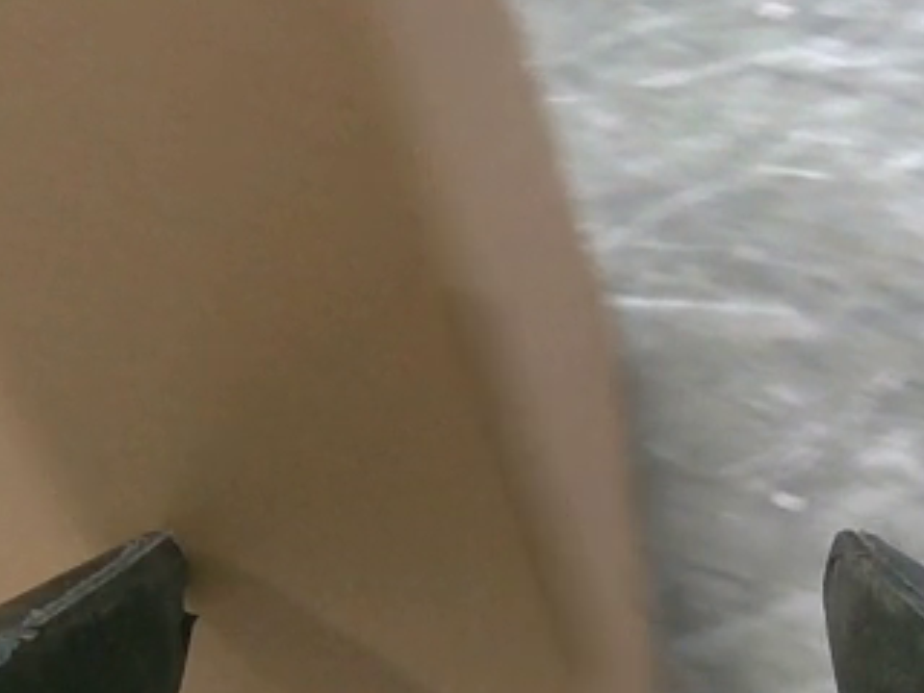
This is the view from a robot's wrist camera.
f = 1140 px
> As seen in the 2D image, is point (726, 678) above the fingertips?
no
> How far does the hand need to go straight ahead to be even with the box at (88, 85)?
3.0 centimetres
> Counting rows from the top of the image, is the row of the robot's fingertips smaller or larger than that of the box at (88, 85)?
larger
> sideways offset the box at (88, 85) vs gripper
4.7 centimetres left
